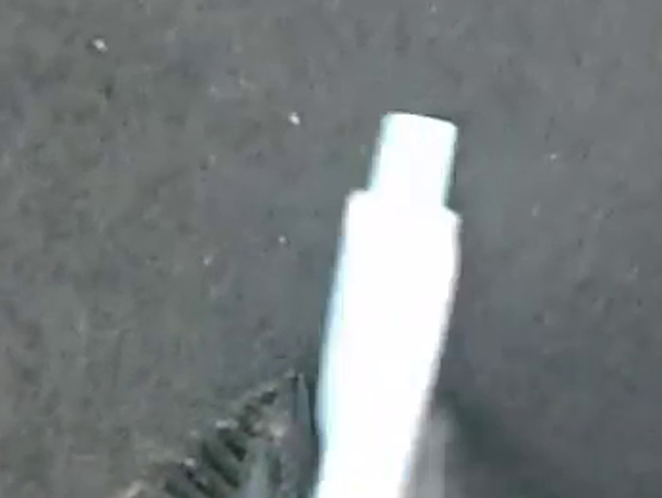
**How far do you reckon the surface at (x=519, y=310) is from the surface at (x=456, y=48) in centimetres?**
3.6 cm.

**Say whether the surface at (x=290, y=132) is located less than 8 cm from the camera that shot this.**
No.

**the depth at the white pen located at (x=384, y=319) in centimetres?**
11.1 cm.

**How far is the surface at (x=298, y=271) from where the picture was taken in centimetres?**
11.6 cm.

**How far away does the surface at (x=519, y=310) sit from the point where this was shot in centimetres?**
11.8 cm.

**Can you tell how far the surface at (x=456, y=48) is from the camera in centimetres?**
11.4 cm.

**What's the range from the camera to the surface at (x=580, y=287) in centimetres?**
11.8 cm.

**At what distance from the camera does the surface at (x=258, y=304) appear in centimetres?**
11.6 cm.

